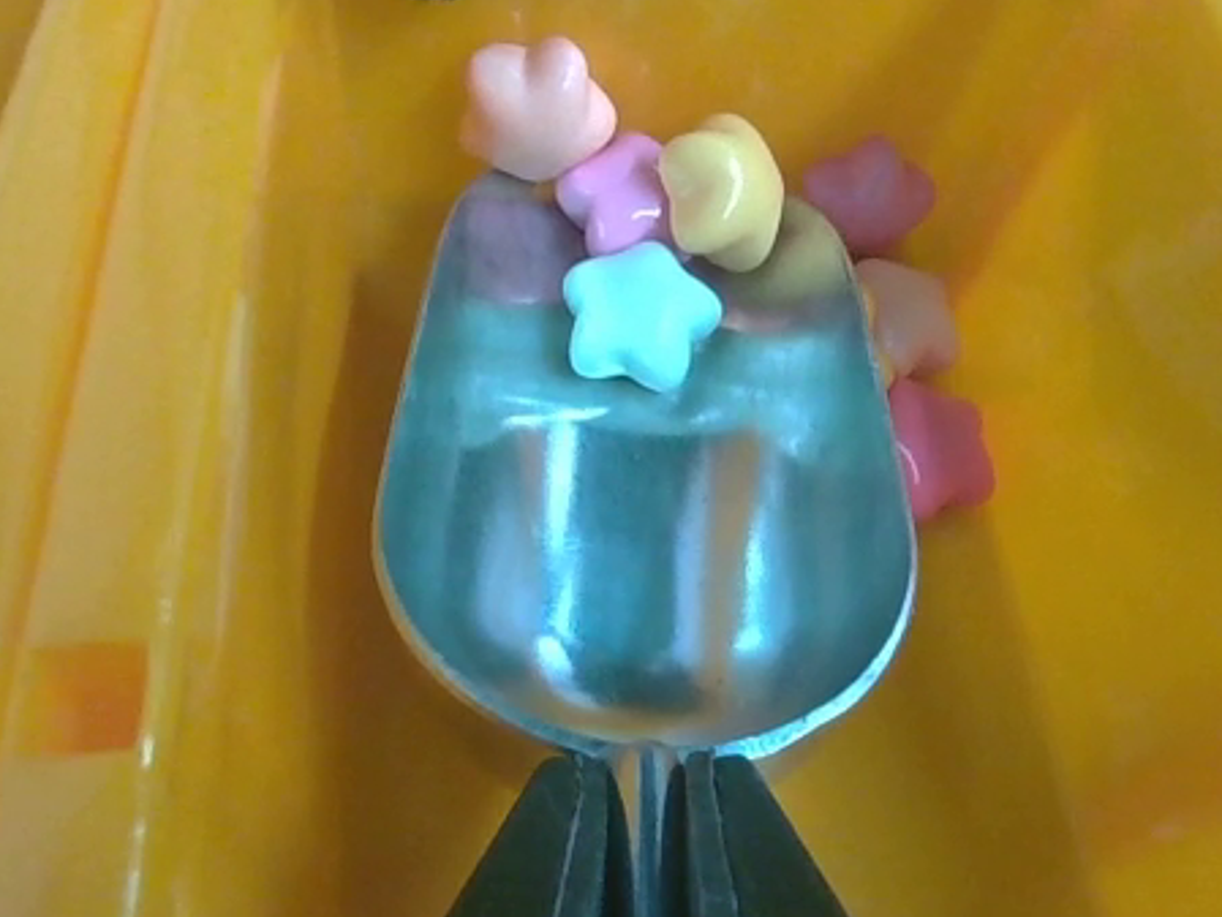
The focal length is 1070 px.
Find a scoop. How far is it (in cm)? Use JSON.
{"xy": [640, 575], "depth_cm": 11.7}
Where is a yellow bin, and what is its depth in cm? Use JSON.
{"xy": [1168, 814], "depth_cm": 13.0}
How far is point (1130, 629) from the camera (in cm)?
13.8
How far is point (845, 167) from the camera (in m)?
0.173
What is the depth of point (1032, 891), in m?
0.143
